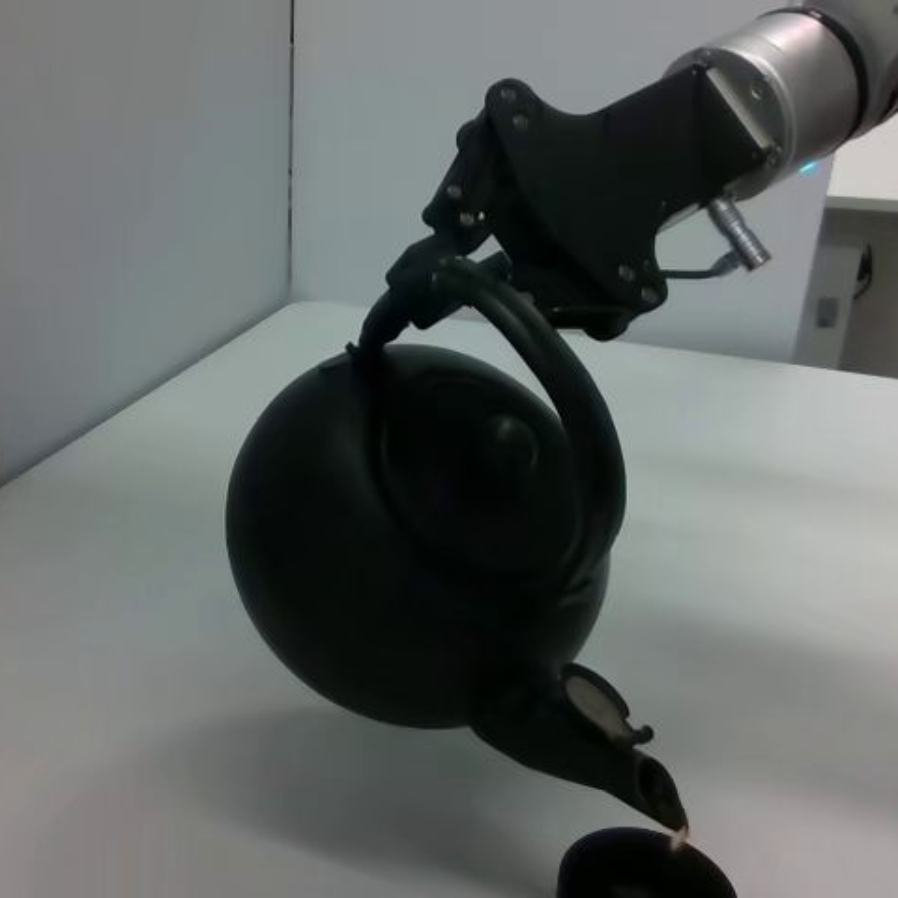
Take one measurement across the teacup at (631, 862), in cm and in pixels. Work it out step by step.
Actual size ≈ 4.4 cm
Edges: (562, 862), (711, 862)
Size in pixels = 711 − 562 = 149 px
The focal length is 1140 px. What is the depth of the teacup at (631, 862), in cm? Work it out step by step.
Depth = focal length × actual size ÷ size in pixels = 1140 × 4.4 ÷ 149 = 33.7 cm
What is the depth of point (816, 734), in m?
0.453
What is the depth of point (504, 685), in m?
0.333
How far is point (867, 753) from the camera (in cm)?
44.4
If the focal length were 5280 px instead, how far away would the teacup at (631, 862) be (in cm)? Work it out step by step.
Depth = focal length × actual size ÷ size in pixels = 5280 × 4.4 ÷ 149 = 155.9 cm
